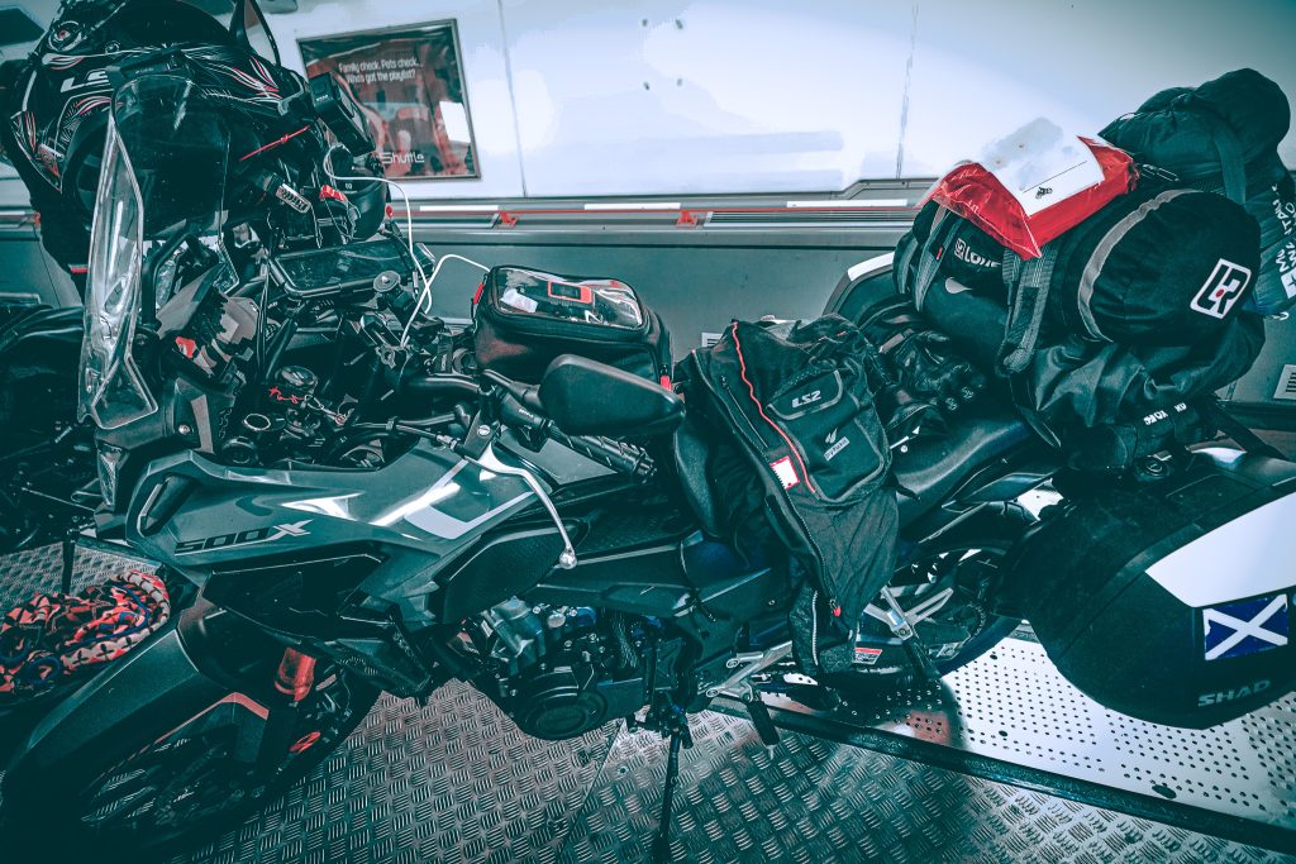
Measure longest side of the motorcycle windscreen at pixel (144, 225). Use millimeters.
388 mm.
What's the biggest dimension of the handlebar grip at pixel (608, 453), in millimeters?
133 mm.
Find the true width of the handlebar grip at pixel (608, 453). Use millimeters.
29 mm.
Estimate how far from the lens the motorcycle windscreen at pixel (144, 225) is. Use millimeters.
800 mm.
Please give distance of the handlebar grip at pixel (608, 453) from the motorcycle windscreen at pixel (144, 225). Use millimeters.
567 mm.
